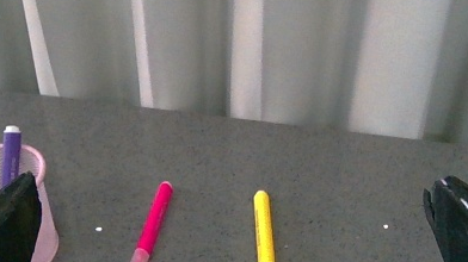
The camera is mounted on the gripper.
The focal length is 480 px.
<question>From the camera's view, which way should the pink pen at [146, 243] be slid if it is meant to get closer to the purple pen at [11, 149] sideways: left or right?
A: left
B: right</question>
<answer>A</answer>
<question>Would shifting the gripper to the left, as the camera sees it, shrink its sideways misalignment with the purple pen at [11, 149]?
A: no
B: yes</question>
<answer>B</answer>
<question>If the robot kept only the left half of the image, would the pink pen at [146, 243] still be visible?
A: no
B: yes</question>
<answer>B</answer>
